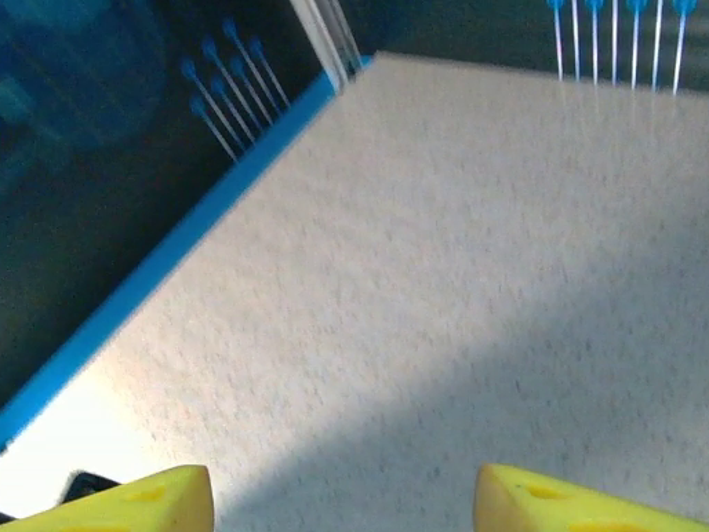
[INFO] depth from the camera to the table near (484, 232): 491 millimeters.
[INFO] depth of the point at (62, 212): 593 millimeters.
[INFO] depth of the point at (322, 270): 539 millimeters.
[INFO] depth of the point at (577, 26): 527 millimeters.
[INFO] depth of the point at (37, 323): 613 millimeters.
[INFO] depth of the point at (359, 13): 710 millimeters.
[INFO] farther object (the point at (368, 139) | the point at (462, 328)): The point at (368, 139).
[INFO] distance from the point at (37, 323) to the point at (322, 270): 352 millimeters.
